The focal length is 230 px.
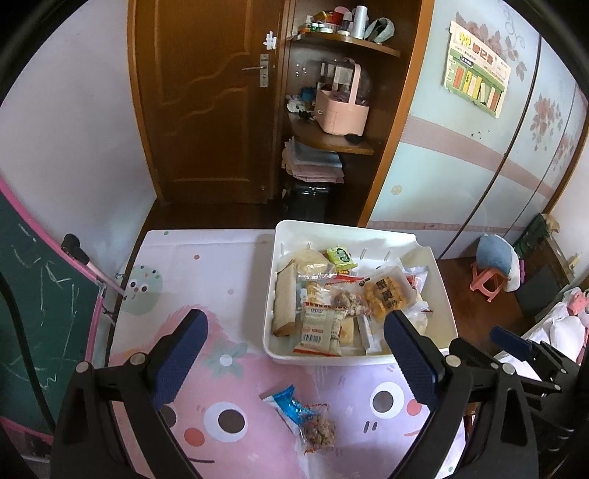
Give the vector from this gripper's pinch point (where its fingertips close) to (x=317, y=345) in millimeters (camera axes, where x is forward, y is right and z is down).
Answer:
(171, 34, 100)

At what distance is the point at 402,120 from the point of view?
61.7 centimetres

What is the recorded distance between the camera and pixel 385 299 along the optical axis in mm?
353

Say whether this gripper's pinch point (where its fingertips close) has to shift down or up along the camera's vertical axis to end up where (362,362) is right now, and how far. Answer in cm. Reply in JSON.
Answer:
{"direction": "down", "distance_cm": 13.1}

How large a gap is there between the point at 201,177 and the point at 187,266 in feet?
3.794

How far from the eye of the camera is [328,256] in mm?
431

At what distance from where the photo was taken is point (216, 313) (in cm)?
37.8

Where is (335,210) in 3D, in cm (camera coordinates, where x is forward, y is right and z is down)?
(123.5, 23.9, -21.7)

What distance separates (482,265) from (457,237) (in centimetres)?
29.4

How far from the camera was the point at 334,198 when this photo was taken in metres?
1.215

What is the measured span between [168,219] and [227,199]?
1.465 ft

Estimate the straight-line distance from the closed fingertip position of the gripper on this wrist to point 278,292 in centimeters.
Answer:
26.2

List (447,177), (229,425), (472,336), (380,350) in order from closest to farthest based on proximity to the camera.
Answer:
(229,425)
(380,350)
(447,177)
(472,336)

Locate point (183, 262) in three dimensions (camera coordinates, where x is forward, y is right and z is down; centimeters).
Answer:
(43.6, -23.0, 2.7)

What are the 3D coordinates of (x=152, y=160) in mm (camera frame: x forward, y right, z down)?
(1229, -951, -604)

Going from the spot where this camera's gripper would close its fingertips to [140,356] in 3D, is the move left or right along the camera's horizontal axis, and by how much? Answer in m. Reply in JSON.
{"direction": "left", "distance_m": 0.059}

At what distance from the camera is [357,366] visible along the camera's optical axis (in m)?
0.337

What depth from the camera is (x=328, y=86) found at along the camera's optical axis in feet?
3.141

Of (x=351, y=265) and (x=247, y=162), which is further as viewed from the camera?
(x=247, y=162)

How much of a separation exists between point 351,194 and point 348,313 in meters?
0.803

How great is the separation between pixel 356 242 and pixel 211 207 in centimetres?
130.0

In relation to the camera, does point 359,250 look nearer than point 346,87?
Yes

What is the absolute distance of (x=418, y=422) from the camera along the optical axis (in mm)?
263

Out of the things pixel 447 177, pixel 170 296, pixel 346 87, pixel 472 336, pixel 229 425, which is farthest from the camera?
pixel 472 336

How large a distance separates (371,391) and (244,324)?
0.810 ft

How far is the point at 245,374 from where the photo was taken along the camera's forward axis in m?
0.315

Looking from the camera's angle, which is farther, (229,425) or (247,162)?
(247,162)
